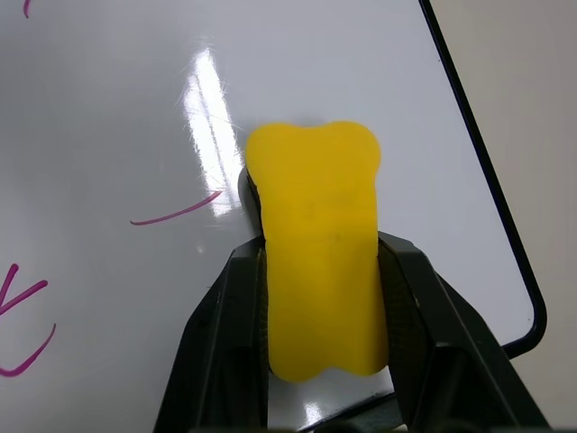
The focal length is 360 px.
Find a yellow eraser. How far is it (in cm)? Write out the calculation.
Position in the image: (313, 175)
Edge pixels: (312, 127), (321, 371)
Span in the image = sqrt((321 - 312)**2 + (371 - 127)**2) = 244 px
Physical span ~ 6.1 cm
Depth = focal length * physical span / span in the image = 360 * 6.1 / 244 = 9.0 cm
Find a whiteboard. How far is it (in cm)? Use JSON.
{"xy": [132, 99], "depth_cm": 10.8}
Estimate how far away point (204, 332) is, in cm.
6.5
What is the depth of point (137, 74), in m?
0.11
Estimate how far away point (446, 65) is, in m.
0.12
